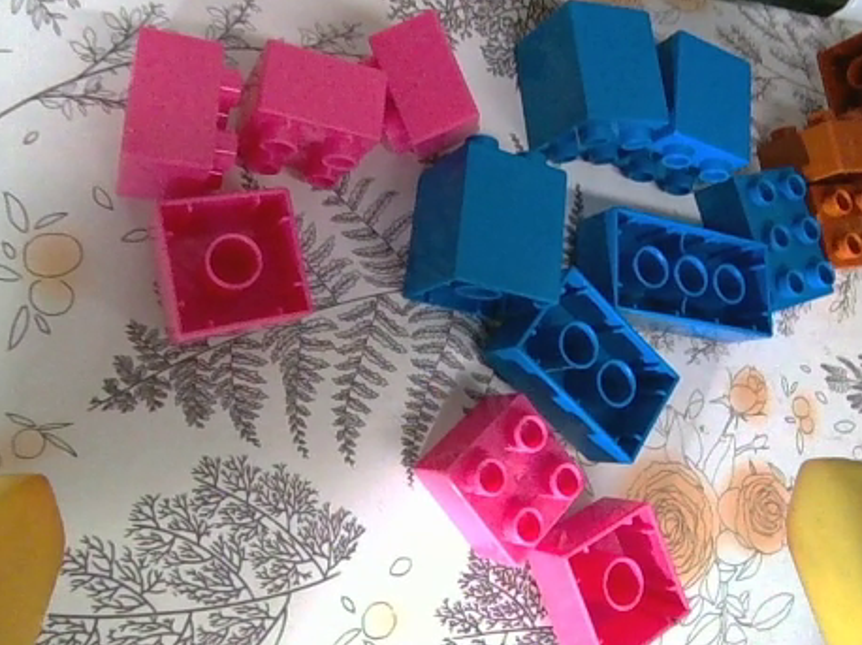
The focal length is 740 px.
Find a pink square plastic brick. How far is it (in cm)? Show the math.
Position in the image: (501, 474)
Opposite edges: (458, 525), (550, 433)
Span in pixels = √((550 - 458)² + (525 - 433)²) = 130 px
Physical span ≈ 3.4 cm
Depth = focal length · physical span / span in pixels = 740 · 3.4 / 130 = 19.4 cm
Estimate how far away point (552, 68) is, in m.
0.23
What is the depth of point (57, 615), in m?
0.16
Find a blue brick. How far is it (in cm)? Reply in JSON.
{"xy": [488, 224], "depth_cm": 18.9}
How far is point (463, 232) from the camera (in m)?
0.19
